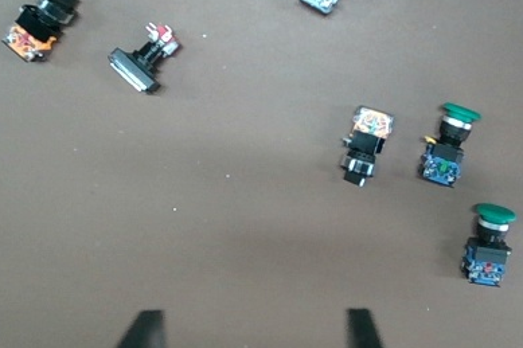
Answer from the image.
### how much left or right till im lined up with the green-capped buttons at (488,242)
Measure in millimetres.
210 mm right

### How much farther forward along the tool axis is the green-capped buttons at (488,242) than the fingertips (millimetres)?
roughly 346 mm

